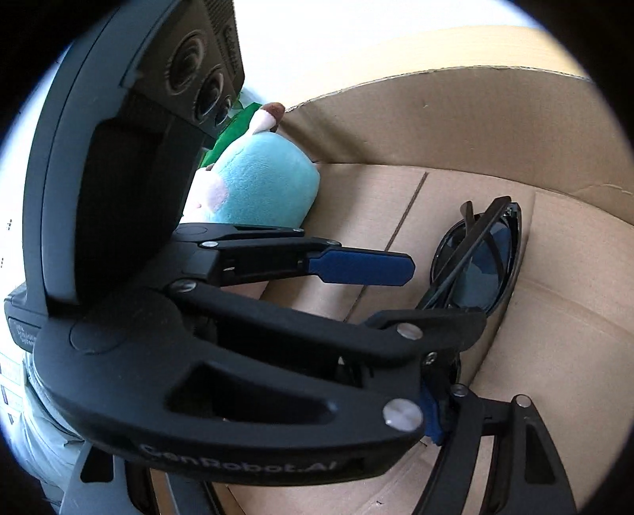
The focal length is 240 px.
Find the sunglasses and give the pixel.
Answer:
(480,262)

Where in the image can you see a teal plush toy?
[258, 186]

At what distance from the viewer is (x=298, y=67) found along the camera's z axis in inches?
23.34

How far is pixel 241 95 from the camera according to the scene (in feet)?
2.781

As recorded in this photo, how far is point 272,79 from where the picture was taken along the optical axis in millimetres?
685
